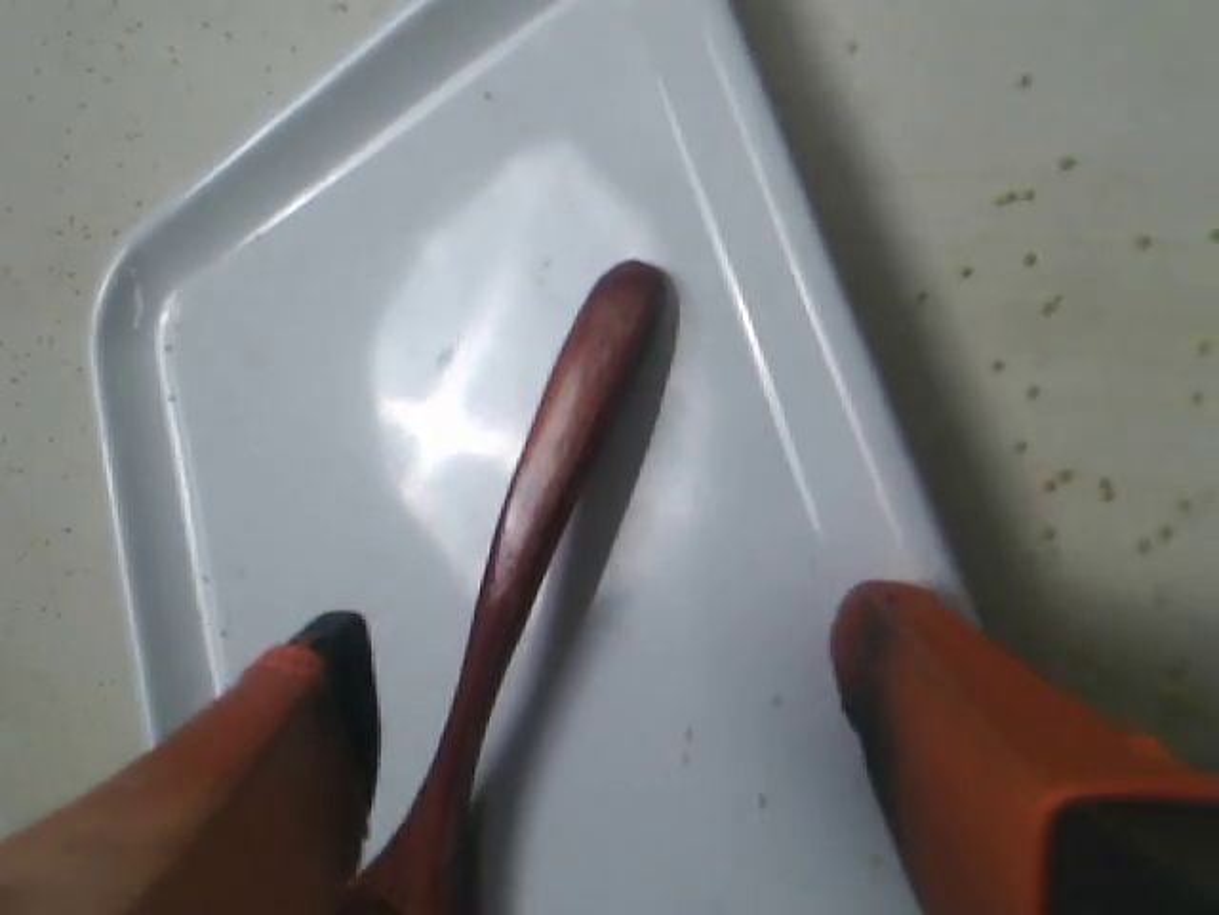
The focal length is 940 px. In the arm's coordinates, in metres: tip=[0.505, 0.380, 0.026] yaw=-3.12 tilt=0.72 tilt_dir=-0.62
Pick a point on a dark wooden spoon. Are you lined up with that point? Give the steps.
Dark wooden spoon: pixel (412, 877)
Going straight down, the gripper lands at: (752, 639)
Offset right in the image ≈ -0.061 m
Offset up in the image ≈ -0.048 m
Image right, in the arm's axes = (cos(yaw), sin(yaw)) = (cos(-3.12), sin(-3.12)) = (-1.000, -0.022)
Image up, in the arm's axes = (-sin(yaw), cos(yaw)) = (0.022, -1.000)
Move = offset right · image right + offset up · image up = -0.061 · (-1.000, -0.022) + (-0.048) · (0.022, -1.000) = (0.060, 0.049) m
Target = tip + move = (0.505, 0.380) + (0.060, 0.049) = (0.565, 0.429) m
Length of the move = √(0.060² + 0.049²) = 0.077 m
Lined up (within 0.02 m)? 0.077 ≥ 0.02, so no
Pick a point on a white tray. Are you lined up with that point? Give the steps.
White tray: pixel (332, 328)
Going straight down, the gripper lands at: (752, 639)
Offset right in the image ≈ -0.107 m
Offset up in the image ≈ 0.057 m
Image right, in the arm's axes = (cos(yaw), sin(yaw)) = (cos(-3.12), sin(-3.12)) = (-1.000, -0.022)
Image up, in the arm's axes = (-sin(yaw), cos(yaw)) = (0.022, -1.000)
Move = offset right · image right + offset up · image up = -0.107 · (-1.000, -0.022) + 0.057 · (0.022, -1.000) = (0.108, -0.055) m
Target = tip + move = (0.505, 0.380) + (0.108, -0.055) = (0.613, 0.325) m
Length of the move = √(0.108² + (-0.055)²) = 0.121 m
Lined up (within 0.02 m)? 0.121 ≥ 0.02, so no
